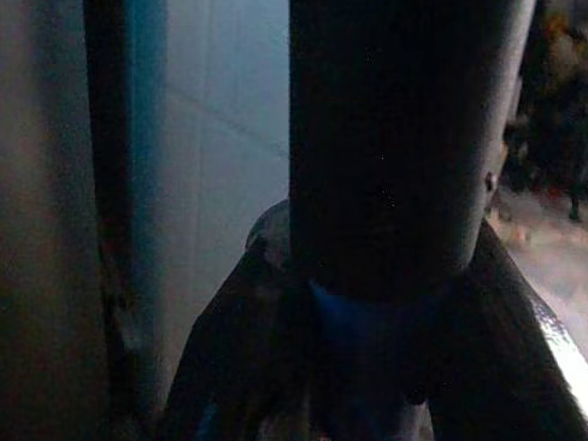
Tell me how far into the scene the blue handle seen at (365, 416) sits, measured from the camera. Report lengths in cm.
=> 8 centimeters
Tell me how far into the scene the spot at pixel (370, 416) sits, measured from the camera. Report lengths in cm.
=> 8 centimeters
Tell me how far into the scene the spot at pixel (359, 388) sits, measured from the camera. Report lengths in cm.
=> 7 centimeters
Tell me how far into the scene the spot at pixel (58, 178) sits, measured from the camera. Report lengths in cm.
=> 62 centimeters
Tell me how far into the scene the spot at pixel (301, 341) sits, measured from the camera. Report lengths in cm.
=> 6 centimeters
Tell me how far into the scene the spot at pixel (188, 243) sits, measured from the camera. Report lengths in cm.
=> 71 centimeters
